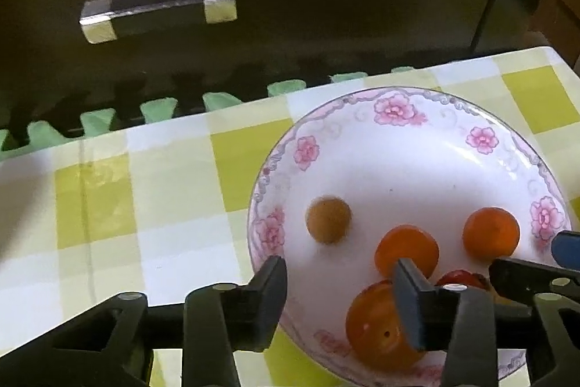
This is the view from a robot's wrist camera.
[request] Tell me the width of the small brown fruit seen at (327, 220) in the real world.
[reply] 25 millimeters
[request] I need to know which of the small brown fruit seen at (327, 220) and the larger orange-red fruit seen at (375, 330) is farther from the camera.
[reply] the small brown fruit
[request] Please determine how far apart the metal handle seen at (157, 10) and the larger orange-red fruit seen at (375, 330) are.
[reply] 195 millimeters
